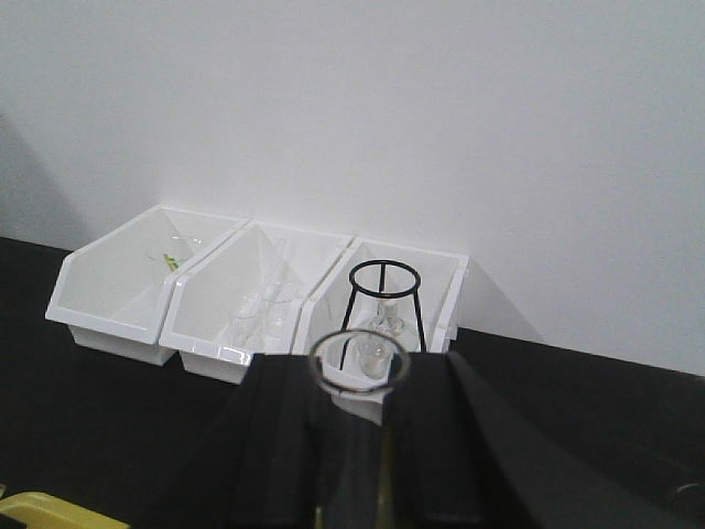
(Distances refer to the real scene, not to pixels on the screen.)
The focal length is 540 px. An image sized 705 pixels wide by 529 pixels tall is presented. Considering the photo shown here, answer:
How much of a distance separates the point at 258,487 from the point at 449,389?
4.4 cm

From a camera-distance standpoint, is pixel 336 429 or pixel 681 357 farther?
pixel 681 357

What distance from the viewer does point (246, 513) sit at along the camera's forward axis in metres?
0.073

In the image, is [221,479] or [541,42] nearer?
[221,479]

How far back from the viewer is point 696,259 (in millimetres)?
623

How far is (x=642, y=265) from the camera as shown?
25.38 inches

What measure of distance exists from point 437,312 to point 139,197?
49.6 cm

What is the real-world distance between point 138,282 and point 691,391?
2.431ft

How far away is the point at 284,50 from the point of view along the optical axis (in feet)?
2.194

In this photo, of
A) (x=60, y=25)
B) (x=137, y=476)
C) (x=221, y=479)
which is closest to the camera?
(x=221, y=479)

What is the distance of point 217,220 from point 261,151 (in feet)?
0.438

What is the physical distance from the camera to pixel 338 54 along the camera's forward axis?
650 mm

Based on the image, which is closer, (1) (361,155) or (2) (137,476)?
(2) (137,476)

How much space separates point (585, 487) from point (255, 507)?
0.044m

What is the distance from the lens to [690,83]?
0.552m

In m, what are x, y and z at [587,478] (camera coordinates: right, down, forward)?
(0.032, 0.031, 0.073)

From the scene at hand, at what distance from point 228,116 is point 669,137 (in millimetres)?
530

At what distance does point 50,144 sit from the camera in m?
0.851

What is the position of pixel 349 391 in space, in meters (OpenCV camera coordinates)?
(0.000, 0.025, 0.093)

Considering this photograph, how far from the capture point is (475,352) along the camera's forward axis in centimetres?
71.1

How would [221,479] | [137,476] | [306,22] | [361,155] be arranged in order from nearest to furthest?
[221,479], [137,476], [306,22], [361,155]

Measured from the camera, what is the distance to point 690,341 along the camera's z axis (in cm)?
66.6

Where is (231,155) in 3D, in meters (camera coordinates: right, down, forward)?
(-0.163, -0.130, 0.758)
